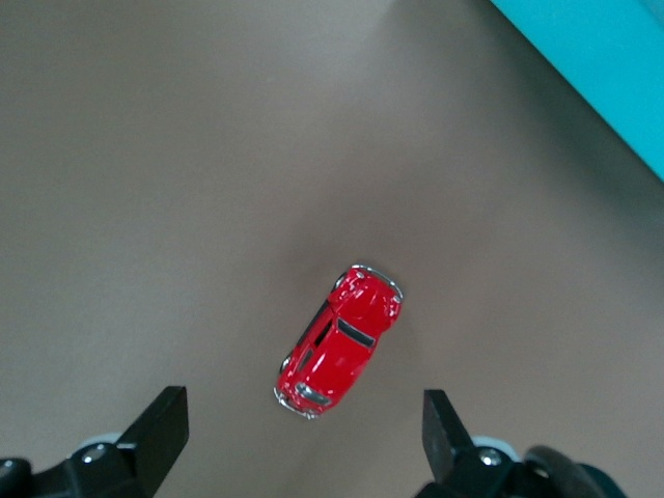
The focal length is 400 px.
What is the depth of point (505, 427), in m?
0.309
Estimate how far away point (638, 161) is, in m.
0.302
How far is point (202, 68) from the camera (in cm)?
25.9
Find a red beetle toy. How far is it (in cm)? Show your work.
Pixel: (333, 352)
Opposite edges: (293, 410), (383, 275)
Size in the image = sqrt((383 - 293)^2 + (410 - 275)^2) = 162 px
True size: about 11.3 cm
Depth = focal length * true size / size in the image = 400 * 11.3 / 162 = 27.9 cm
